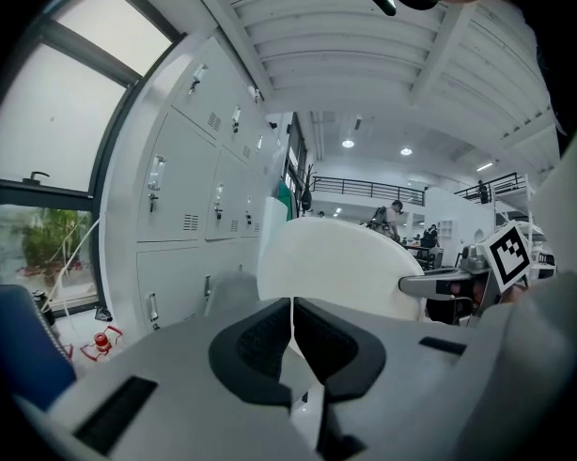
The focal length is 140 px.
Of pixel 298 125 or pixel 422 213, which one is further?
pixel 422 213

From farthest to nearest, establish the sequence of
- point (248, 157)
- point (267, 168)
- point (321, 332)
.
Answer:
point (267, 168), point (248, 157), point (321, 332)

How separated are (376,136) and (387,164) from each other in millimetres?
1645

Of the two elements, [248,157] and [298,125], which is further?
[298,125]

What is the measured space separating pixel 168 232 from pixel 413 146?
7.15 metres

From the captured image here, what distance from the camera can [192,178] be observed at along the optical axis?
1.567 ft

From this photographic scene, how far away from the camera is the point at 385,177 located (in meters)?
5.36

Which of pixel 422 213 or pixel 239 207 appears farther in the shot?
pixel 422 213

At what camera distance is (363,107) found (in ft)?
4.34

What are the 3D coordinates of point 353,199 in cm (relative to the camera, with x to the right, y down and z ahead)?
(288.6, -137.6, 587.1)

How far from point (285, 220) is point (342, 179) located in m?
5.28

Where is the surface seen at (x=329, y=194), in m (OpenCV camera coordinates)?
(1.825, -1.602, 6.105)

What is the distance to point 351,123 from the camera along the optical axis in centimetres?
395.6

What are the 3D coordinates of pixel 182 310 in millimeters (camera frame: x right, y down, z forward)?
(-454, 343, 484)

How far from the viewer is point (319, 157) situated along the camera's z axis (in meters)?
5.79

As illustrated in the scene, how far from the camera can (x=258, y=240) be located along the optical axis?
3.745 feet

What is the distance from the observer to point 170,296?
0.43 m

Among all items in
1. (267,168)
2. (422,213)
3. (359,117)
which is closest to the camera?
(267,168)

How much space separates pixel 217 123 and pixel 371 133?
5783 mm

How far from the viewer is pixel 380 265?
0.18 meters

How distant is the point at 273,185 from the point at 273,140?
1.377 ft

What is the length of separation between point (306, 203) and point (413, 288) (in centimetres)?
185.9

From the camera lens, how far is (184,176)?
443 millimetres
